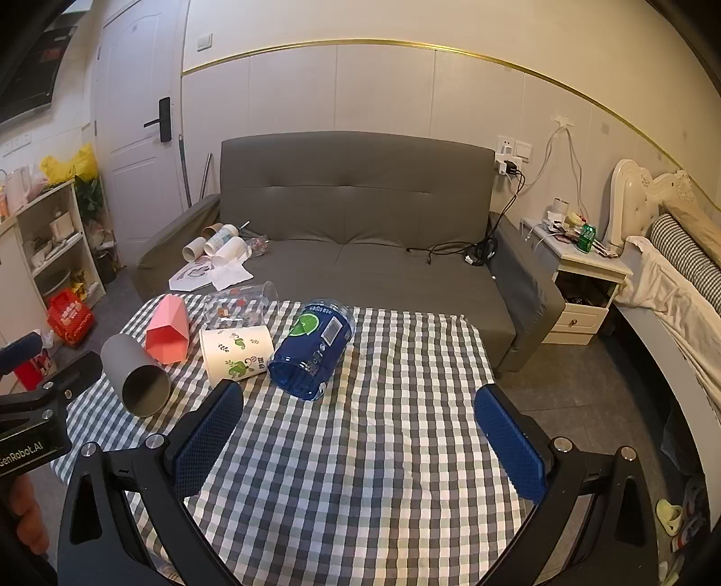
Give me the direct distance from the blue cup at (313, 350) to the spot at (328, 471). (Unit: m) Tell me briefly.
I get 0.123 meters.
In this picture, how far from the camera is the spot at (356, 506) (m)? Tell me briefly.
Estimated at 0.198 meters.
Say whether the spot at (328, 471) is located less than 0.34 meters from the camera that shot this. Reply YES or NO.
YES
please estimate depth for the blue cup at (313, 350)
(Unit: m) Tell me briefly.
Estimated at 0.275 meters.
